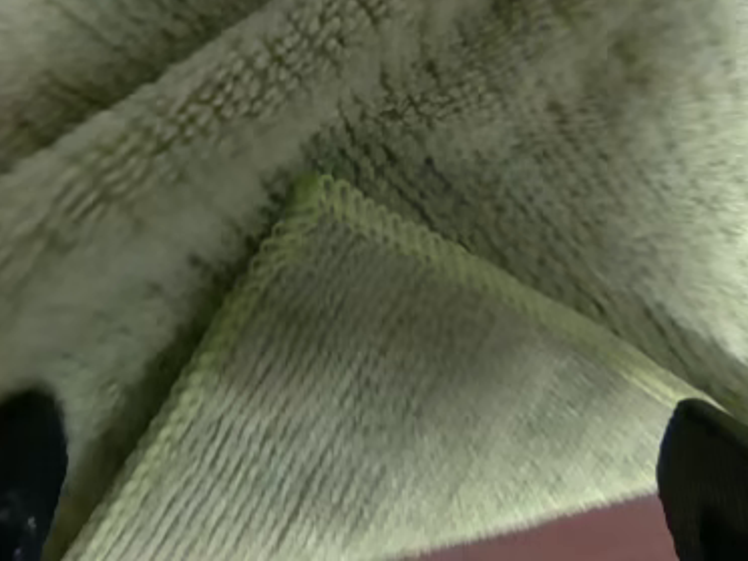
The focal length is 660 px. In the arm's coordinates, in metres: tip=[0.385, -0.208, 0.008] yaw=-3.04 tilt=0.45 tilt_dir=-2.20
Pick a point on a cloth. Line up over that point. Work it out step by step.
Cloth: at (620, 47)
Spot straight below the gripper: (336, 412)
Offset right in the picture ≈ 0.051 m
Offset up in the picture ≈ 0.057 m
Picture right, in the arm's axes = (cos(yaw), sin(yaw)) = (cos(-3.04), sin(-3.04)) = (-0.995, -0.101)
Picture up, in the arm's axes = (-sin(yaw), cos(yaw)) = (0.101, -0.995)
Move = offset right · picture right + offset up · picture up = 0.051 · (-0.995, -0.101) + 0.057 · (0.101, -0.995) = (-0.045, -0.062) m
New position = tip + move = (0.385, -0.208) + (-0.045, -0.062) = (0.340, -0.270) m
Distance to move = √((-0.045)² + (-0.062)²) = 0.077 m
Lined up already (within 0.02 m)? 0.077 ≥ 0.02, so no
